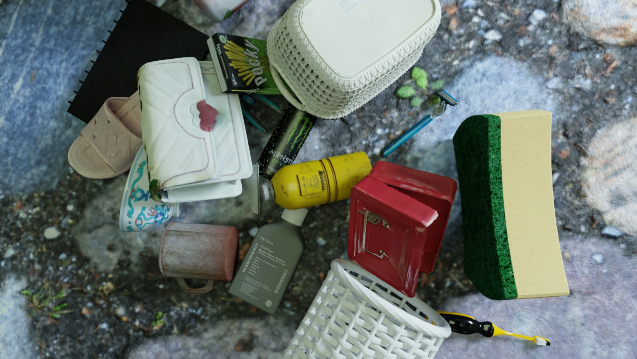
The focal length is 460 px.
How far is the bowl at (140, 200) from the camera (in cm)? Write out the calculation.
Edges: (143, 145), (143, 230)
Real size across the line of sight ≈ 13.3 cm
Apparent size = 230 - 145 = 85 px
Depth = focal length * real size / apparent size = 460 * 13.3 / 85 = 72.0 cm
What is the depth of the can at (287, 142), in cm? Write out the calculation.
Edges: (302, 111), (266, 178)
Real size across the line of sight ≈ 12.4 cm
Apparent size = sqrt((302 - 266)^2 + (178 - 111)^2) = 76 px
Depth = focal length * real size / apparent size = 460 * 12.4 / 76 = 75.1 cm
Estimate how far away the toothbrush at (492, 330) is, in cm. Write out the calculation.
Edges: (445, 320), (549, 341)
Real size across the line of sight ≈ 16.7 cm
Apparent size = sqrt((549 - 445)^2 + (341 - 320)^2) = 106 px
Depth = focal length * real size / apparent size = 460 * 16.7 / 106 = 72.5 cm
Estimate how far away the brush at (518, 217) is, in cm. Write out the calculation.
Edges: (500, 113), (519, 298)
Real size across the line of sight ≈ 26.0 cm
Apparent size = sqrt((519 - 500)^2 + (298 - 113)^2) = 186 px
Depth = focal length * real size / apparent size = 460 * 26.0 / 186 = 64.3 cm
